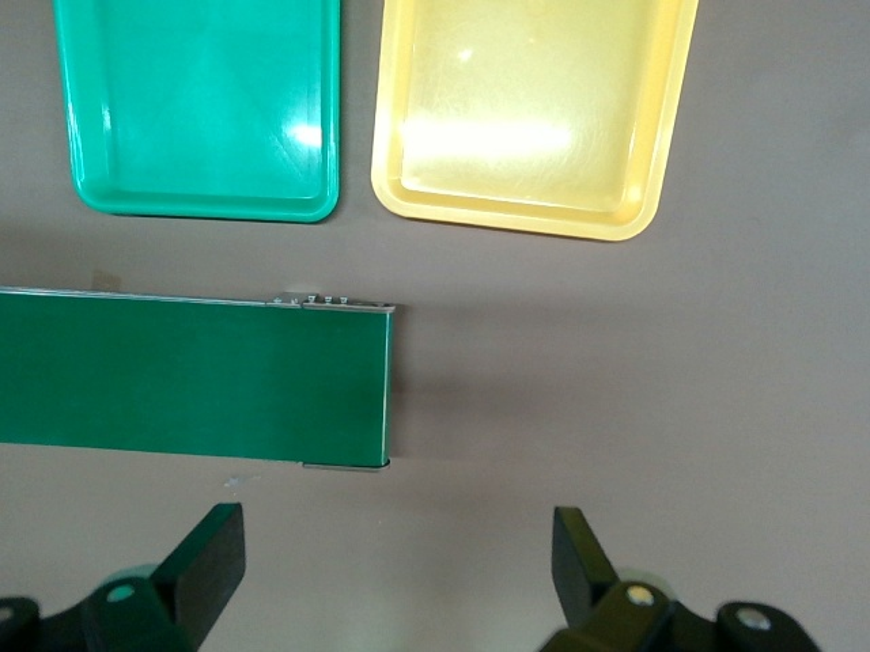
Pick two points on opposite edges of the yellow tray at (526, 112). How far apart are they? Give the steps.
True size ~ 26.2 cm
Edge pixels: (379, 98), (673, 121)
Size in the image = sqrt((673 - 379)**2 + (121 - 98)**2) = 295 px
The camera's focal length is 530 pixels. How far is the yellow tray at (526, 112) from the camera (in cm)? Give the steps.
Distance from the camera = focal length * true size / size in the image = 530 * 26.2 / 295 = 47.1 cm
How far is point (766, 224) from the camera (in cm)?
50.8
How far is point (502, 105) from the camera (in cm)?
48.9
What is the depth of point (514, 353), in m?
0.55
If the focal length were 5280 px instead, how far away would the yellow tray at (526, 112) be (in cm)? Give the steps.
Distance from the camera = focal length * true size / size in the image = 5280 * 26.2 / 295 = 468.9 cm
